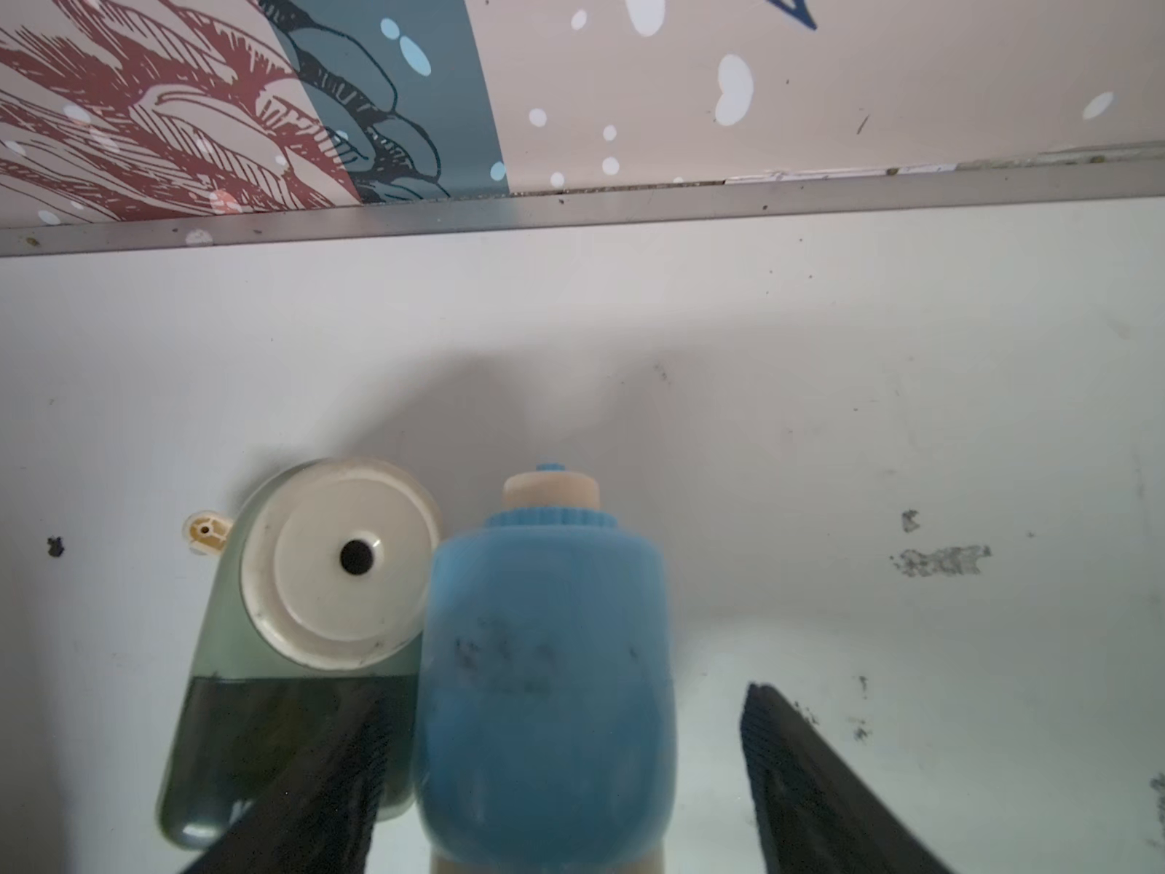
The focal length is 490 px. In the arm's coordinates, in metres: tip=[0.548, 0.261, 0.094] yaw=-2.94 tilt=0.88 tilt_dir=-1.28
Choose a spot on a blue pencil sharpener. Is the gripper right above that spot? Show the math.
Blue pencil sharpener: at (546, 682)
Going straight down, the gripper lands at: (570, 712)
Gap right in the picture ≈ -0.004 m
Gap up in the picture ≈ 0.006 m
Picture right, in the arm's axes = (cos(yaw), sin(yaw)) = (cos(-2.94), sin(-2.94)) = (-0.980, -0.200)
Picture up, in the arm's axes = (-sin(yaw), cos(yaw)) = (0.200, -0.980)
Move = gap right · picture right + gap up · picture up = -0.004 · (-0.980, -0.200) + 0.006 · (0.200, -0.980) = (0.005, -0.005) m
New position = tip + move = (0.548, 0.261) + (0.005, -0.005) = (0.553, 0.256) m
Length of the move = √(0.005² + (-0.005)²) = 0.007 m
Lined up (within 0.02 m)? 0.007 < 0.02, so yes
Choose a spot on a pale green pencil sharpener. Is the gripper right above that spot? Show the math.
Pale green pencil sharpener: at (223, 643)
Going straight down, the gripper lands at: (570, 712)
Gap right in the picture ≈ -0.079 m
Gap up in the picture ≈ 0.011 m
Picture right, in the arm's axes = (cos(yaw), sin(yaw)) = (cos(-2.94), sin(-2.94)) = (-0.980, -0.200)
Picture up, in the arm's axes = (-sin(yaw), cos(yaw)) = (0.200, -0.980)
Move = gap right · picture right + gap up · picture up = -0.079 · (-0.980, -0.200) + 0.011 · (0.200, -0.980) = (0.080, 0.005) m
New position = tip + move = (0.548, 0.261) + (0.080, 0.005) = (0.628, 0.266) m
Length of the move = √(0.080² + 0.005²) = 0.080 m
Lined up (within 0.02 m)? 0.080 ≥ 0.02, so no
